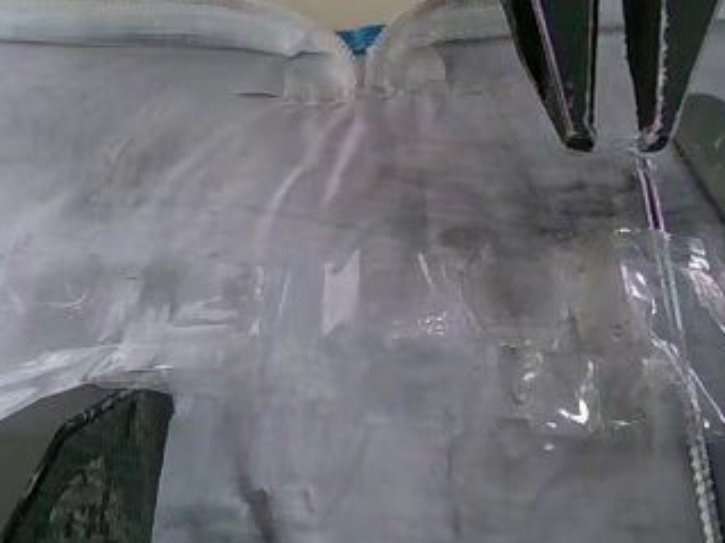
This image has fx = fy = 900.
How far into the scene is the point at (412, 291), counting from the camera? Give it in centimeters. 11.7
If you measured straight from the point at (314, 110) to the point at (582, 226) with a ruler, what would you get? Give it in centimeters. 4.9
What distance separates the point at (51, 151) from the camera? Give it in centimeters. 14.0
